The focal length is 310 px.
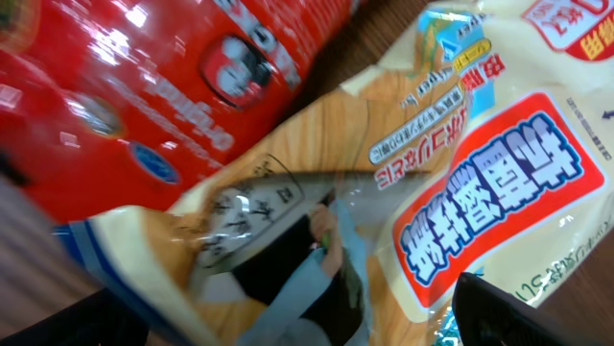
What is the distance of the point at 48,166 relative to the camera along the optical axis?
0.229ft

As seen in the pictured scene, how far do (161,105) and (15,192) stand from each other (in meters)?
0.059

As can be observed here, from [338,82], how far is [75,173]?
0.308ft

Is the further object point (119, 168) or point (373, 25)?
point (373, 25)

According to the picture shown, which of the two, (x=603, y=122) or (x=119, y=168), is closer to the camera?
(x=119, y=168)

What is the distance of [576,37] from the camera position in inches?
3.94

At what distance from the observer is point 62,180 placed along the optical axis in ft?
0.232

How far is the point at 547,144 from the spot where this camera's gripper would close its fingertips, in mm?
94

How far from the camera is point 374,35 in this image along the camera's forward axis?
0.435 ft

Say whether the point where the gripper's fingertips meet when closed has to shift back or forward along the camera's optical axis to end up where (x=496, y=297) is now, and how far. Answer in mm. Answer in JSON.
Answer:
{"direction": "back", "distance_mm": 20}

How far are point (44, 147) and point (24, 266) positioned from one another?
4.9 cm

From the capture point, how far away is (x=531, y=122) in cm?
10.5

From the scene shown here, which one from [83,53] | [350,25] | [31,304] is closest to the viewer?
[83,53]

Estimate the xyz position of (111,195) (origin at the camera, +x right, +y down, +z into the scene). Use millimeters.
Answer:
(-46, 6, 74)

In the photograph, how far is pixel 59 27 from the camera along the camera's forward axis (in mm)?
68

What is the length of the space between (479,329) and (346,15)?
0.102 metres

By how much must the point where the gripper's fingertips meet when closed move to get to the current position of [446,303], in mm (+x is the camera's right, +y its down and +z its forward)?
(52, 12, 17)

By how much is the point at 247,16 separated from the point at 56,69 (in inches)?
1.81

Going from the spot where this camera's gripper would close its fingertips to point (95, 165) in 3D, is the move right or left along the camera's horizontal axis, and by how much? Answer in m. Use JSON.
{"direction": "left", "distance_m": 0.049}

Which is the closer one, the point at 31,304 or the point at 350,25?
the point at 31,304

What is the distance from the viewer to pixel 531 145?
10.5cm

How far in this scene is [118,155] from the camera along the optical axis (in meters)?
0.074

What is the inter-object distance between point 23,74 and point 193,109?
0.117 ft

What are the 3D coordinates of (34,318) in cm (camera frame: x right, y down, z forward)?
(-8.2, 4.4, 9.4)

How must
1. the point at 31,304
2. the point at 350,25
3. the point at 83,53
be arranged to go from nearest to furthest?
1. the point at 83,53
2. the point at 31,304
3. the point at 350,25

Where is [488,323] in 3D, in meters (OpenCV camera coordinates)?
(0.047, 0.038, 0.078)

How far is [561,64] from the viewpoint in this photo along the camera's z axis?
10.2 cm
